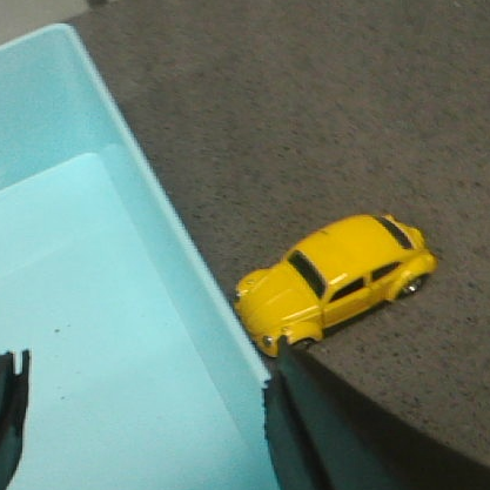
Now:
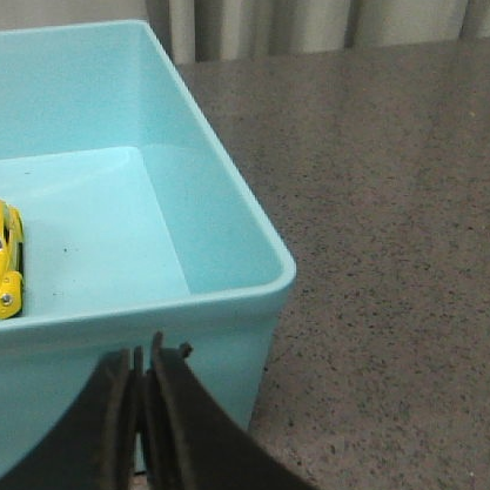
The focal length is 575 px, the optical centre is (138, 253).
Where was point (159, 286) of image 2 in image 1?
[168, 357]
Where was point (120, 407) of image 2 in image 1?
on the gripper
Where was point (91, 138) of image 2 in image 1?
[42, 158]
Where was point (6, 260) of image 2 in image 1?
hidden
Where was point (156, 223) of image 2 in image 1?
[144, 265]
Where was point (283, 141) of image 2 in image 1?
[254, 100]
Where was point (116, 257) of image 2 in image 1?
[114, 327]
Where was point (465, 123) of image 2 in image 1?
[452, 18]
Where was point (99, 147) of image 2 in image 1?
[54, 164]
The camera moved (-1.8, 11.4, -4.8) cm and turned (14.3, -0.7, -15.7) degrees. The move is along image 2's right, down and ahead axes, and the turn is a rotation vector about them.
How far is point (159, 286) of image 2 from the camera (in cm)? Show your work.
Match in image 1: (168, 357)
Lens distortion: small
With the camera's turn undone = (168, 357) rotated by (-14.3, 0.7, 15.7) degrees = (125, 520)
Shift in y = 520 − 286 = 234 px
Pixels from centre = 520 − 253 = 267 px
Depth = (focal length × move down − pixels from centre × move ahead) / shift = (575 × 11.4 − 267 × (-4.8)) / 234 = (6555 − (-1281.6)) / 234 = 7836.6 / 234 = 33.5 cm
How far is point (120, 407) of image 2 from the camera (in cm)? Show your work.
Match in image 1: it moves with the camera, so can't triangulate
Depth by eye ≈ 9.2 cm
